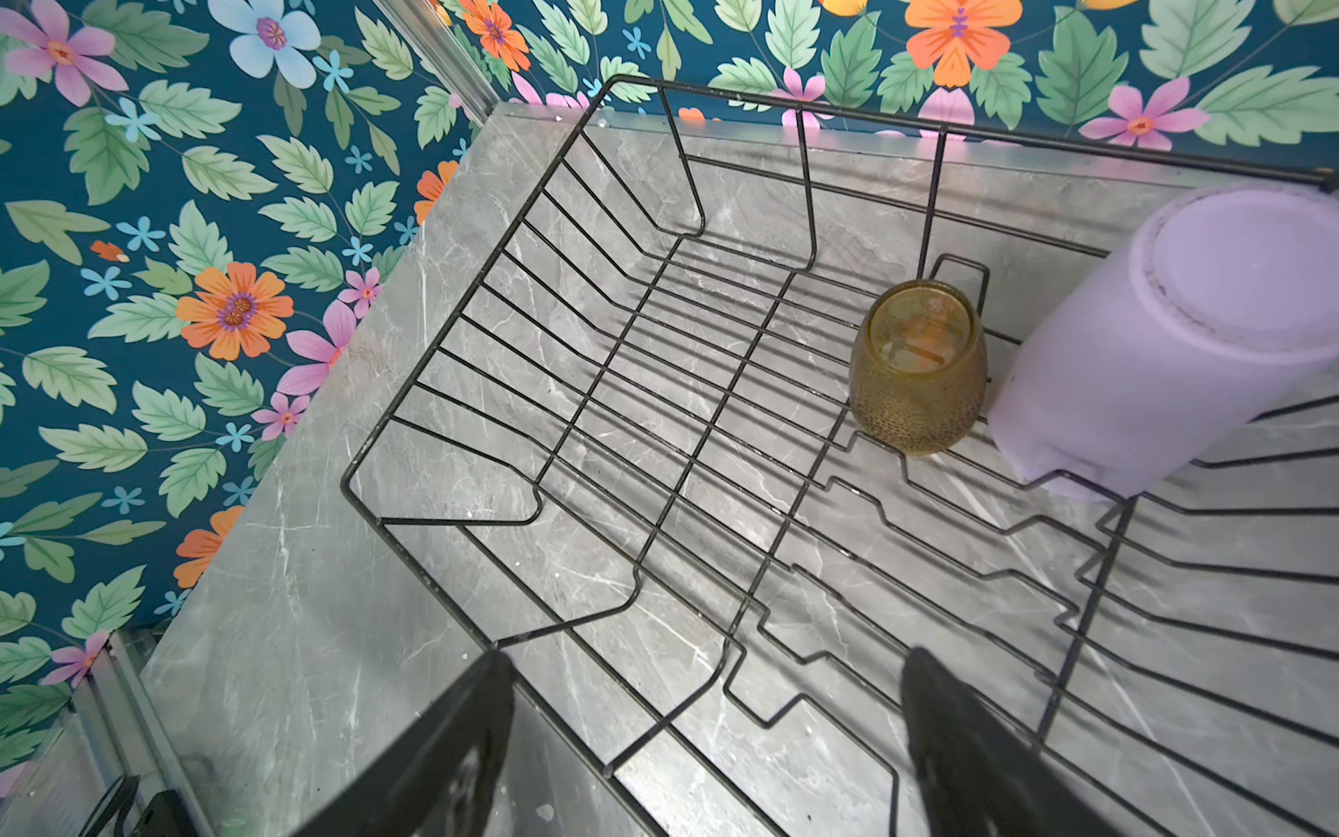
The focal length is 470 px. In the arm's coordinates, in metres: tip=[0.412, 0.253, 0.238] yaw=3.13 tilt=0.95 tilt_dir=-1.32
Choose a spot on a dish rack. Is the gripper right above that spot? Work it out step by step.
Dish rack: pixel (597, 463)
Going straight down, the gripper lands at: (823, 649)
Error right in the image ≈ -0.163 m
Error up in the image ≈ 0.128 m
Image right, in the arm's axes = (cos(yaw), sin(yaw)) = (cos(3.13), sin(3.13)) = (-1.000, 0.012)
Image up, in the arm's axes = (-sin(yaw), cos(yaw)) = (-0.012, -1.000)
Move = error right × image right + error up × image up = -0.163 × (-1.000, 0.012) + 0.128 × (-0.012, -1.000) = (0.161, -0.130) m
Goal = tip + move = (0.412, 0.253) + (0.161, -0.130) = (0.573, 0.123) m
Distance to move = √(0.161² + (-0.130)²) = 0.207 m
Lined up (within 0.02 m)? 0.207 ≥ 0.02, so no
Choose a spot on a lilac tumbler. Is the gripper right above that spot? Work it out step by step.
Lilac tumbler: pixel (1197, 326)
Going straight down, the gripper lands at: (823, 649)
Error right in the image ≈ 0.138 m
Error up in the image ≈ 0.084 m
Image right, in the arm's axes = (cos(yaw), sin(yaw)) = (cos(3.13), sin(3.13)) = (-1.000, 0.012)
Image up, in the arm's axes = (-sin(yaw), cos(yaw)) = (-0.012, -1.000)
Move = error right × image right + error up × image up = 0.138 × (-1.000, 0.012) + 0.084 × (-0.012, -1.000) = (-0.139, -0.082) m
Goal = tip + move = (0.412, 0.253) + (-0.139, -0.082) = (0.273, 0.171) m
Distance to move = √((-0.139)² + (-0.082)²) = 0.161 m
Lined up (within 0.02 m)? 0.161 ≥ 0.02, so no
